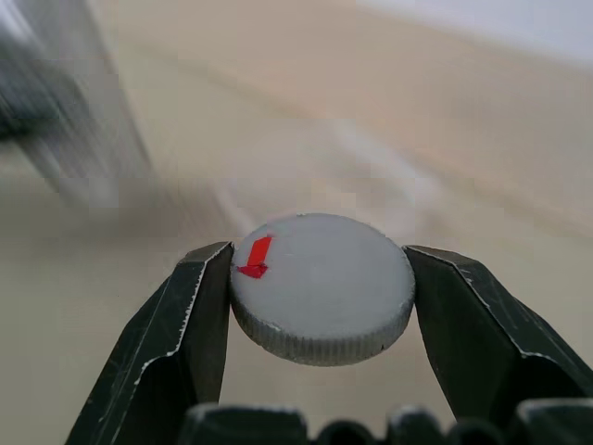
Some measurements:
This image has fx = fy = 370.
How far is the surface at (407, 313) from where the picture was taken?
0.086 meters
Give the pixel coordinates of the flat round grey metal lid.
(322, 286)
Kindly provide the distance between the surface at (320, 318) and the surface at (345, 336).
0.007 meters
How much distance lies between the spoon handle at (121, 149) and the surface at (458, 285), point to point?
No spoon handle visible
